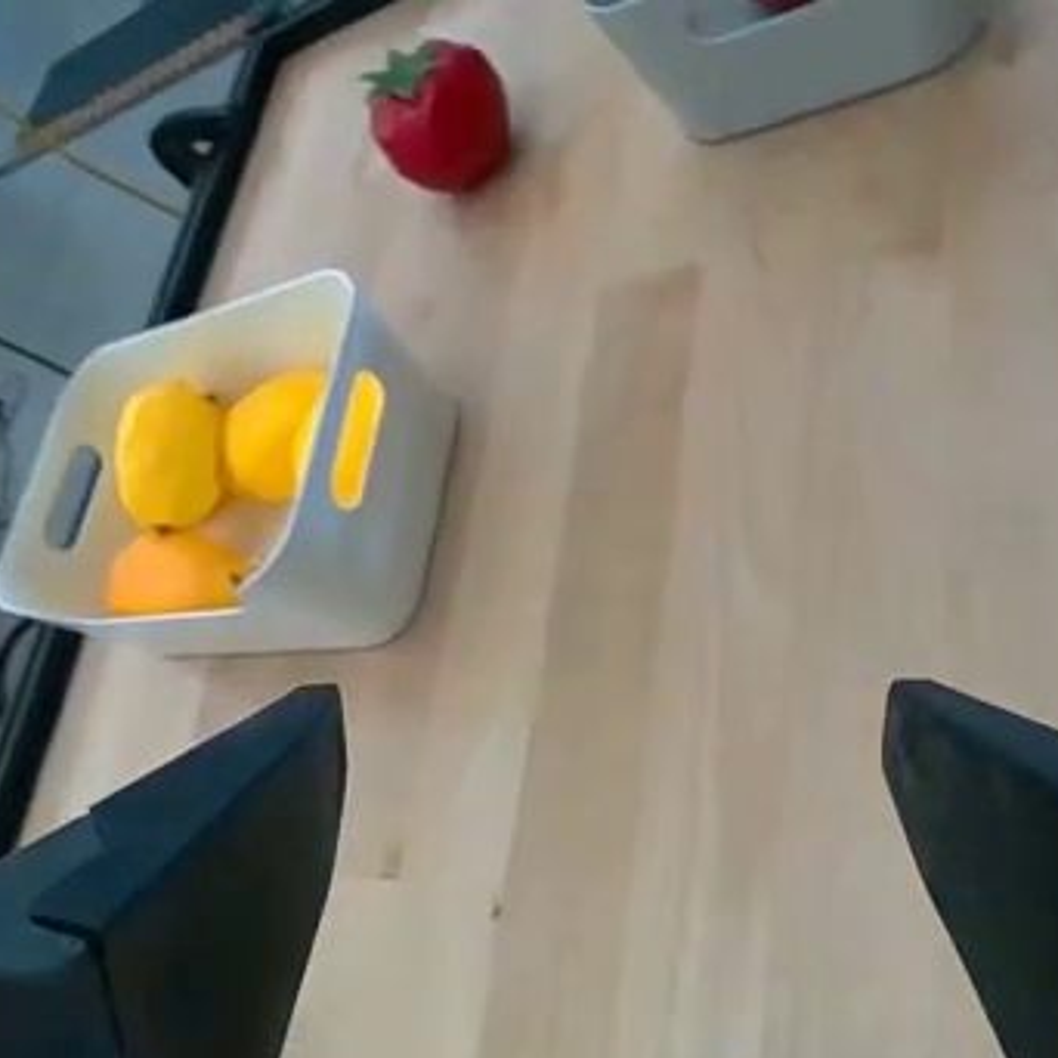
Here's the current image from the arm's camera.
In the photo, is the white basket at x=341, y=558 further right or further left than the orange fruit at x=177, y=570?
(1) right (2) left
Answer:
(1)
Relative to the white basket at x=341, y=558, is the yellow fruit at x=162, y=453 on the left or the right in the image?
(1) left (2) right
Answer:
(1)
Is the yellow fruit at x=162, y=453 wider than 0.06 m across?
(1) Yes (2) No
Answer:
(2)
